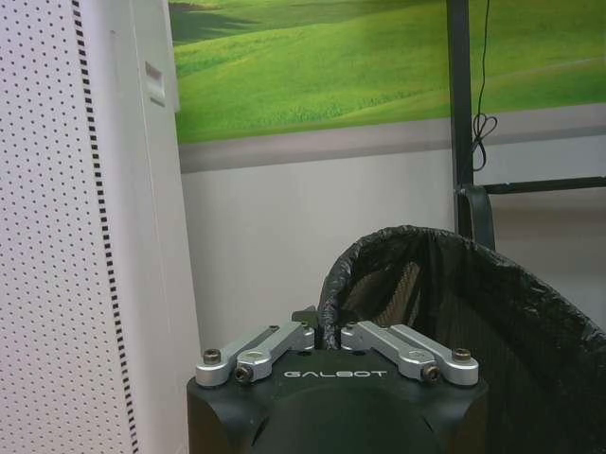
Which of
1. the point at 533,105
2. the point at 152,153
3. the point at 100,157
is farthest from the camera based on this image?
the point at 533,105

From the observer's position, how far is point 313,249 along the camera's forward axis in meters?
1.11

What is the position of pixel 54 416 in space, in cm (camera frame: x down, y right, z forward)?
(30.6, -41.7, 61.9)

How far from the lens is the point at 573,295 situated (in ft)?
3.48

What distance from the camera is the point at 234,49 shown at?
1.05 meters

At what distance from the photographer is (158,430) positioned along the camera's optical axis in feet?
2.15

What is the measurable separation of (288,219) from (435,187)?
1.411 ft

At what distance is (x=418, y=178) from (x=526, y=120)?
1.072ft

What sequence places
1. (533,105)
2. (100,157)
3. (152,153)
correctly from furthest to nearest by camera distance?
(533,105) > (152,153) > (100,157)

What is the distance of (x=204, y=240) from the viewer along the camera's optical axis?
3.699 feet

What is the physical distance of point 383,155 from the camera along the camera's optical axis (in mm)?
1055

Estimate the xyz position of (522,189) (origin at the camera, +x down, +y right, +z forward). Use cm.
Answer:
(-9.0, 44.6, 75.7)

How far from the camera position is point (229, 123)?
1.08m

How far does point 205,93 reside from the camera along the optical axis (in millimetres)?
1071

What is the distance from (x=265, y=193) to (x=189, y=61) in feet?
1.43

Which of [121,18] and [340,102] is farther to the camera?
[340,102]

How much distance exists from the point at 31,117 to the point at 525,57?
1138 millimetres

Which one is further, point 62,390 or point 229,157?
point 229,157

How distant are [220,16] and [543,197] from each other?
1041mm

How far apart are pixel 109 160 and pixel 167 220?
196mm

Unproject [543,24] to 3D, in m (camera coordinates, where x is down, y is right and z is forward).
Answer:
(-0.557, 0.636, 0.977)

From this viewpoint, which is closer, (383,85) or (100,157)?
(100,157)

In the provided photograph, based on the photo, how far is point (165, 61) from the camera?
79.6 cm
